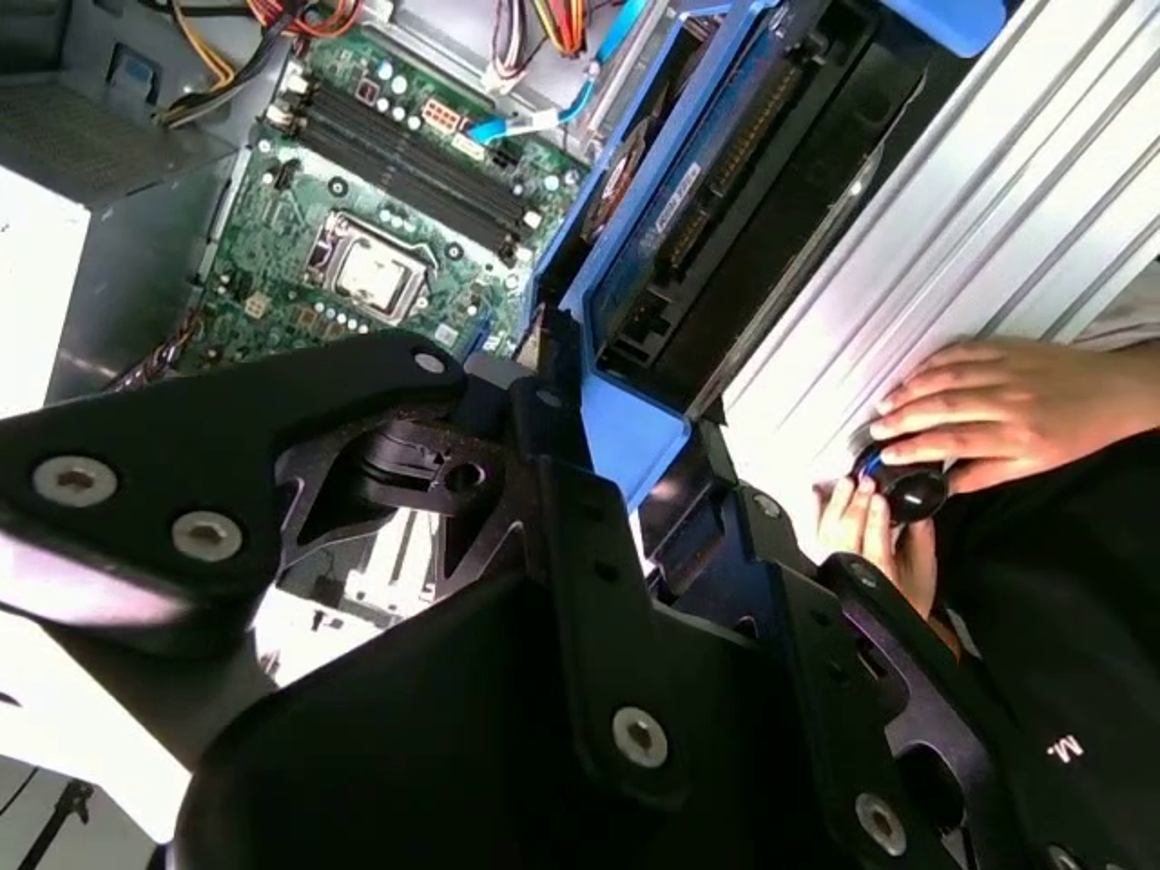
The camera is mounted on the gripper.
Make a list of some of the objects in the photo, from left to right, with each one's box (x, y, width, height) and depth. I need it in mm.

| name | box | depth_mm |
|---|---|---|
| green motherboard | [178, 27, 406, 346] | 428 |
| blue flat cable | [468, 0, 179, 143] | 355 |

